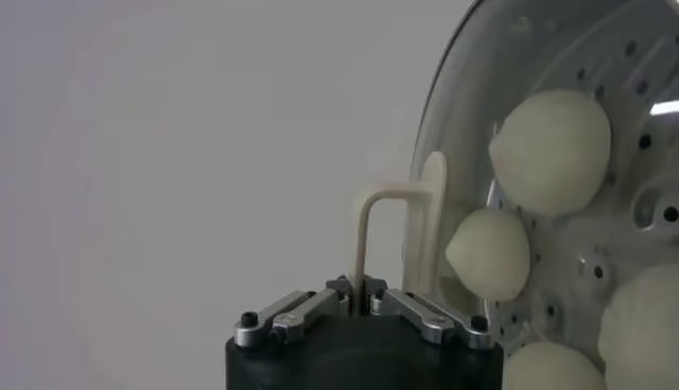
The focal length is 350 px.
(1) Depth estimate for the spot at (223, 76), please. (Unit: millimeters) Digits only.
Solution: 472
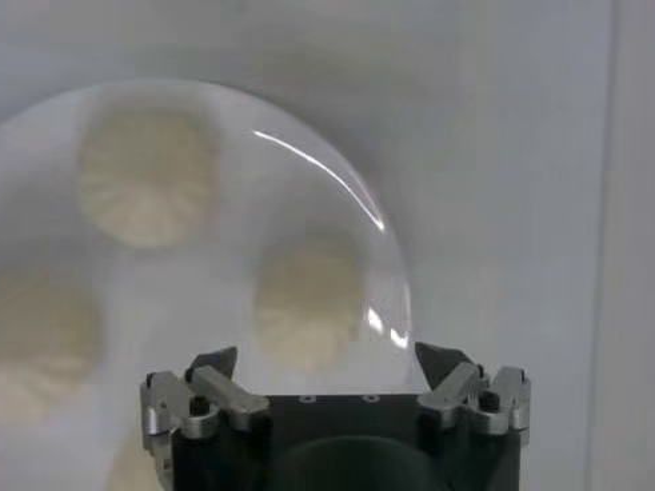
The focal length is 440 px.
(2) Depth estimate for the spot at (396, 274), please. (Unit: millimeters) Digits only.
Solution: 321
